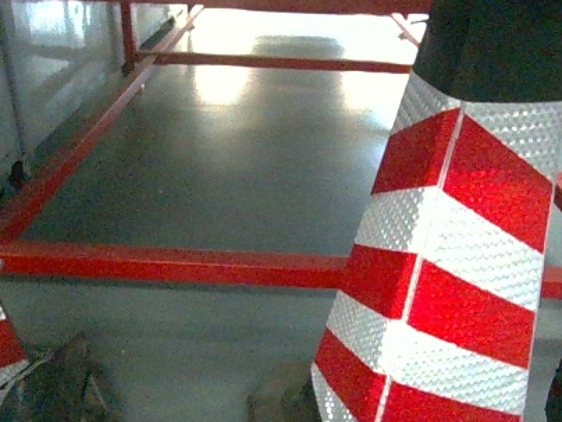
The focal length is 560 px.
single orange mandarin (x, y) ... not visible
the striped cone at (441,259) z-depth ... 49.3 centimeters
